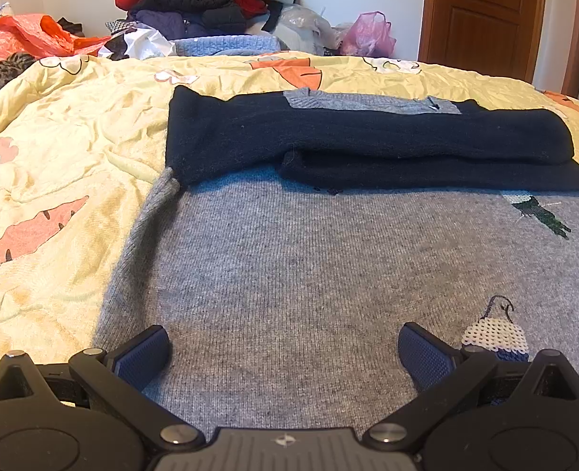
Input: Point [34, 145] is how far from the camera, in inches?
Output: 12.1
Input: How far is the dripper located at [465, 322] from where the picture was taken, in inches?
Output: Not found
Input: Point to a yellow quilt, then give the depth in inches.
Output: [52, 156], 11.2 inches
Input: How far does the camera sit from the small grey knit sweater located at [314, 260], in inches?
Output: 7.1
Input: Give me the range from the camera to point [392, 410]. Give it in inches.
Output: 4.6
